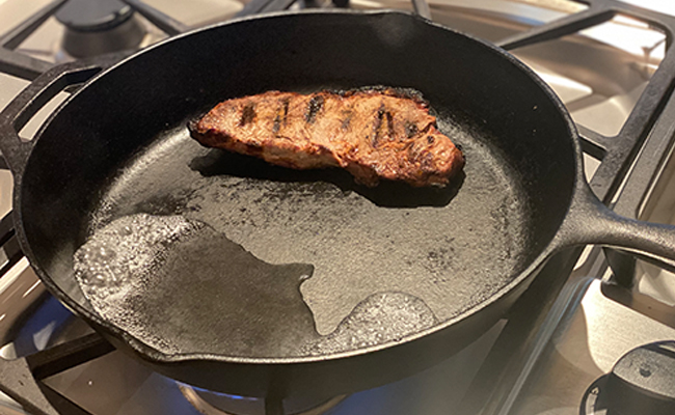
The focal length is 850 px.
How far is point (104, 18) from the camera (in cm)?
67.0
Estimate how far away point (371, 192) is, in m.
0.54
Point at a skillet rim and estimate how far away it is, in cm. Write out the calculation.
Pixel: (320, 358)
Edge pixels: (33, 267), (577, 146)
Apparent span = sqrt((577 - 33)^2 + (267 - 146)^2) = 557 px
True span: about 26.7 cm
Depth = focal length * true span / apparent span = 850 * 26.7 / 557 = 40.7 cm
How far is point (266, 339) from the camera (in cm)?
46.8
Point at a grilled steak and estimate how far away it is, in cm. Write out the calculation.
Pixel: (338, 134)
Edge pixels: (192, 123), (460, 150)
Apparent span = sqrt((460 - 192)^2 + (150 - 123)^2) = 269 px
True span: about 17.1 cm
Depth = focal length * true span / apparent span = 850 * 17.1 / 269 = 54.0 cm
